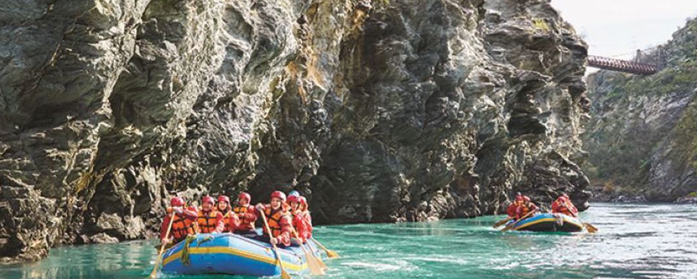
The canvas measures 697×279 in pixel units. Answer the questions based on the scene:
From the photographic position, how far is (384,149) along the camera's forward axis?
4105 cm

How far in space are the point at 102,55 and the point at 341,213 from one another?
23.6m

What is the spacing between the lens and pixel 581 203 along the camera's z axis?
6617cm

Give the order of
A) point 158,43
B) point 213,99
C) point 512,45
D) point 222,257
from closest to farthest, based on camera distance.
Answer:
point 222,257 → point 158,43 → point 213,99 → point 512,45

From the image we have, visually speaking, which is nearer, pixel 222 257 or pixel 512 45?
pixel 222 257

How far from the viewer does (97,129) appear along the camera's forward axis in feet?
65.5

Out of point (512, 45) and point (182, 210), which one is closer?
point (182, 210)

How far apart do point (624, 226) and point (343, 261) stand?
880 inches

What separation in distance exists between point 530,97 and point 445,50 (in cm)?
1250

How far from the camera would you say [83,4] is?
1748 cm

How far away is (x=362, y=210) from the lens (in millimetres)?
41589

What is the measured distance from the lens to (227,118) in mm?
28459

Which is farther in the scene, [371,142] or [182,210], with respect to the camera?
[371,142]

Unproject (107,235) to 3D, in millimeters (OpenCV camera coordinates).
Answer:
(-7344, 2931, 25773)

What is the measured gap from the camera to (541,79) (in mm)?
50361

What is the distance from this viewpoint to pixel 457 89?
42864 mm

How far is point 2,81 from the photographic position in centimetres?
1747

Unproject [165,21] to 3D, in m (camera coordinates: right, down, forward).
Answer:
(-4.70, -3.05, 21.55)

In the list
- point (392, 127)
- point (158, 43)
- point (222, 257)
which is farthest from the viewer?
point (392, 127)

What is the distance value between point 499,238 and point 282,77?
33.6 feet

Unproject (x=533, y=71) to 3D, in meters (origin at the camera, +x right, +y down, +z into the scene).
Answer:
(11.28, -4.14, 50.06)

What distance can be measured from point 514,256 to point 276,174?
15957mm

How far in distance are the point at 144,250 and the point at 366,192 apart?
63.2ft
